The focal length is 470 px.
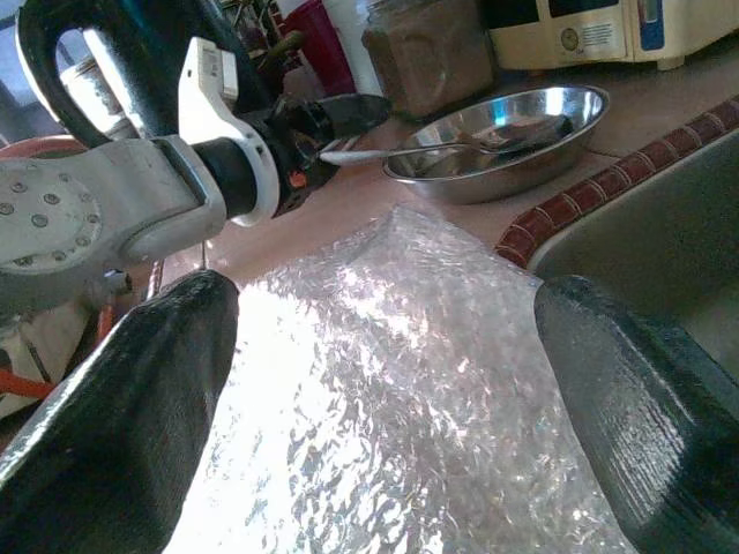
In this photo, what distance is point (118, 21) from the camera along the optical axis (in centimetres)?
43.8

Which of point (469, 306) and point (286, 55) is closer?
point (469, 306)

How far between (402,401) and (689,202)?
268 mm

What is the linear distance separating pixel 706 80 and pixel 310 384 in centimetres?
37.1

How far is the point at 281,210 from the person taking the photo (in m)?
0.301

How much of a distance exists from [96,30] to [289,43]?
0.782ft

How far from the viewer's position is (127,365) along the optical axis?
64mm

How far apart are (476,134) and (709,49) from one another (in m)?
0.206

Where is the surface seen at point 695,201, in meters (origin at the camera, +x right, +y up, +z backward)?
(0.216, 0.044, -0.299)

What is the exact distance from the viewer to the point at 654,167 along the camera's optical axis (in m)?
0.287

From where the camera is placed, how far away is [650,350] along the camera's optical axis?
6.5 centimetres

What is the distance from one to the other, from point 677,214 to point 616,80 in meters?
0.173

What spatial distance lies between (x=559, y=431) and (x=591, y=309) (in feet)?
0.162

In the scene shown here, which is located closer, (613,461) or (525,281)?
(613,461)

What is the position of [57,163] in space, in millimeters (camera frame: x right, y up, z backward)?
(-146, 49, -212)

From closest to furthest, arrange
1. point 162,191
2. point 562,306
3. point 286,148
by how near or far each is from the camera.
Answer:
point 562,306
point 162,191
point 286,148

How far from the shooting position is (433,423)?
0.430 feet

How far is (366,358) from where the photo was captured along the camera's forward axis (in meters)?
0.166

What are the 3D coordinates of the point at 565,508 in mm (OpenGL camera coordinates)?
(43, -52, -99)

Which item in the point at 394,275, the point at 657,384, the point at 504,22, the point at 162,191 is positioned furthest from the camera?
the point at 504,22

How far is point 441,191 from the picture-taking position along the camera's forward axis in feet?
1.036

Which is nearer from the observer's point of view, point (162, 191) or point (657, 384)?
point (657, 384)

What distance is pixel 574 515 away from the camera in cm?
9.7
